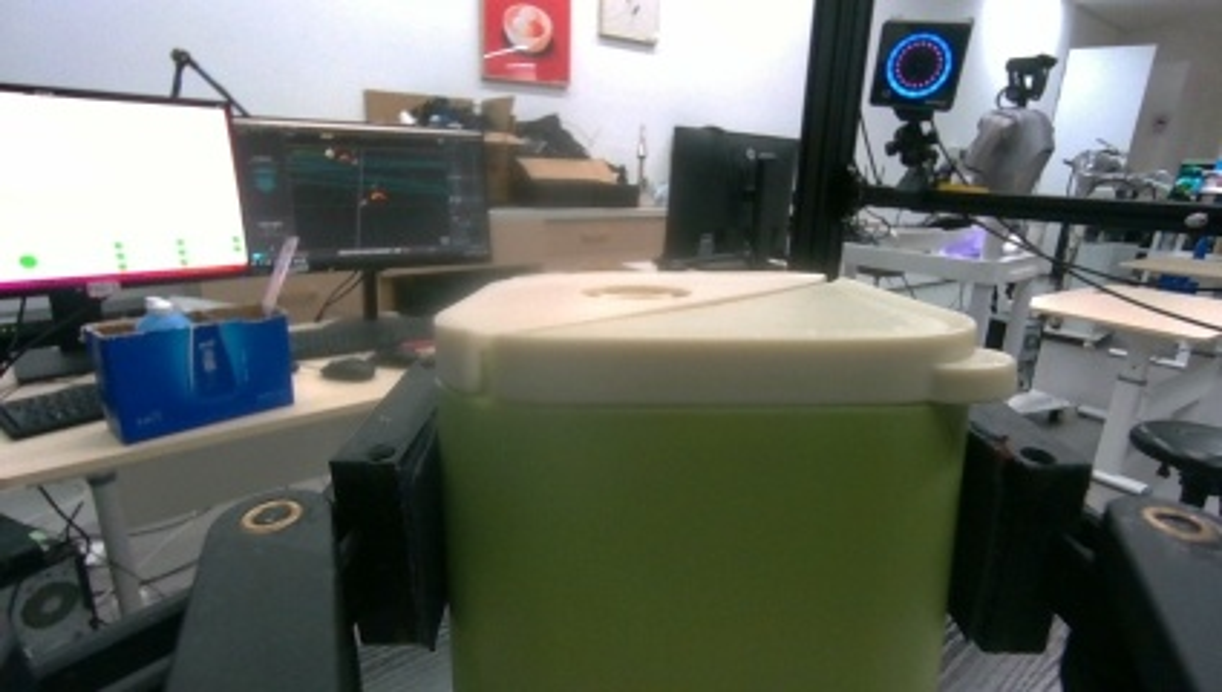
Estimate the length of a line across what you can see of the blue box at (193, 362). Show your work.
Actual size ≈ 17.4 cm
Endpoints: (181, 311), (208, 421)
Apparent size = sqrt((208 - 181)^2 + (421 - 311)^2) = 113 px
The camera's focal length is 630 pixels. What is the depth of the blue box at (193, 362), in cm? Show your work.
Depth = focal length * actual size / apparent size = 630 * 17.4 / 113 = 97.0 cm
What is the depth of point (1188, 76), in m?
4.951
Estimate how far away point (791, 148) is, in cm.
190.0
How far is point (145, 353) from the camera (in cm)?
90.9
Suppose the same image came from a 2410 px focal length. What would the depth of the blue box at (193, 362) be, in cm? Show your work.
Depth = focal length * actual size / apparent size = 2410 * 17.4 / 113 = 371.1 cm
